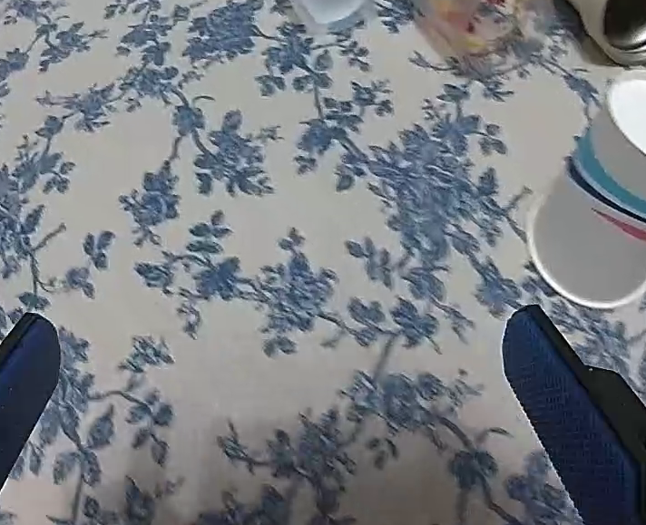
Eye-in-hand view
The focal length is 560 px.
The camera sees the surface at [252, 452] at a depth of 0.20 m.
As the crow flies, the surface at [283, 296] to the surface at [8, 14] is 0.33 m.
The distance from the camera to the surface at [374, 363] is 0.22 m.
Going straight from the surface at [374, 363] to the surface at [252, 452] covers 0.06 m.
Of the surface at [318, 512] and the surface at [8, 14], the camera is farther from the surface at [8, 14].
Relative to the camera, the surface at [278, 308] sits at a depth of 0.24 m.
Measured from the camera, the surface at [612, 432] is 0.08 m away.
